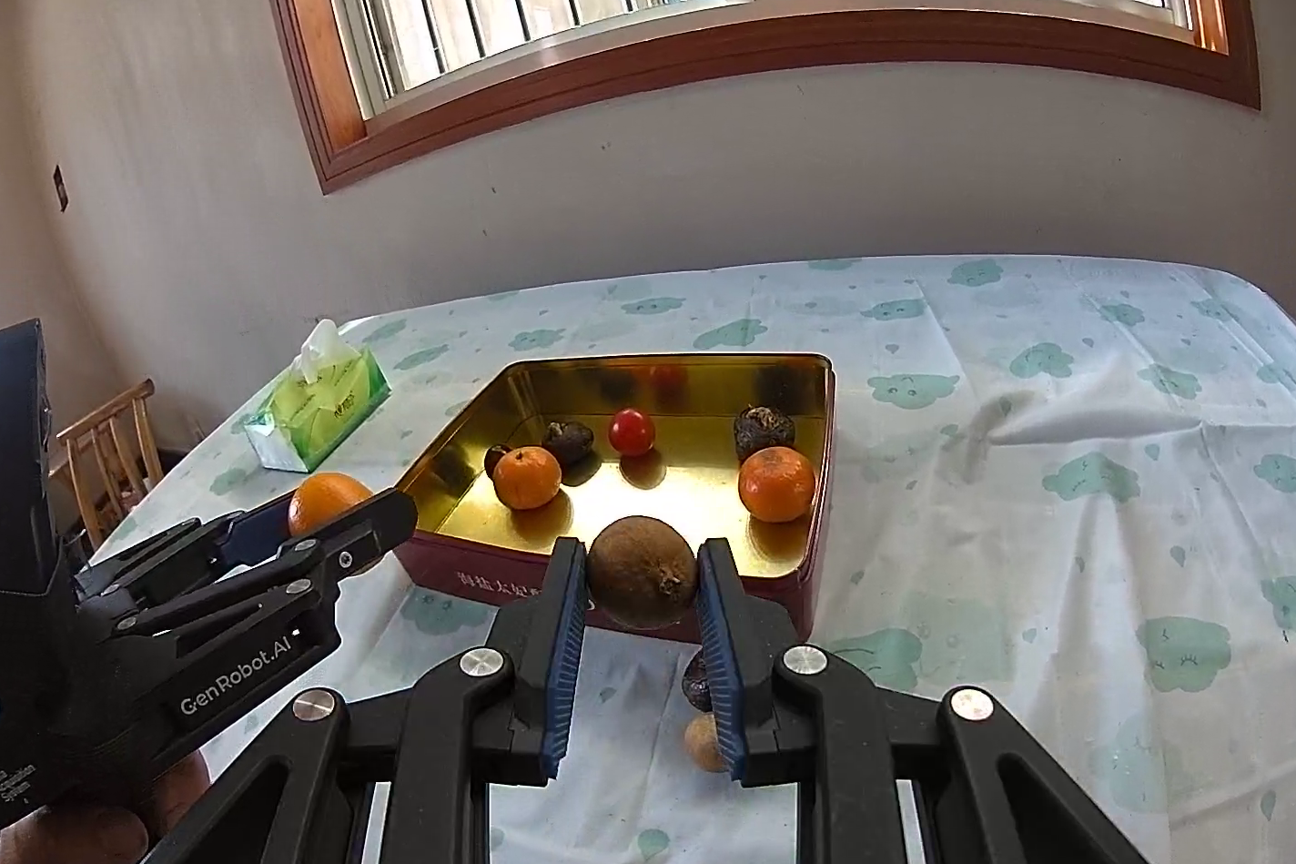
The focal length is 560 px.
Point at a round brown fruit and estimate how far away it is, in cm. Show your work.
Location: (641, 564)
Opposite edges: (641, 516), (641, 629)
Size in the image = 629 - 516 = 113 px
Actual size ≈ 2.4 cm
Distance from the camera = focal length · actual size / size in the image = 560 · 2.4 / 113 = 11.9 cm
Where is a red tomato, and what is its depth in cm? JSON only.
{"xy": [631, 432], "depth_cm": 35.2}
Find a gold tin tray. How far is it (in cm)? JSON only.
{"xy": [473, 547], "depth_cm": 25.2}
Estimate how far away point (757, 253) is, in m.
0.707
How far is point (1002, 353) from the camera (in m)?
0.369
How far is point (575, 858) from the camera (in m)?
0.160
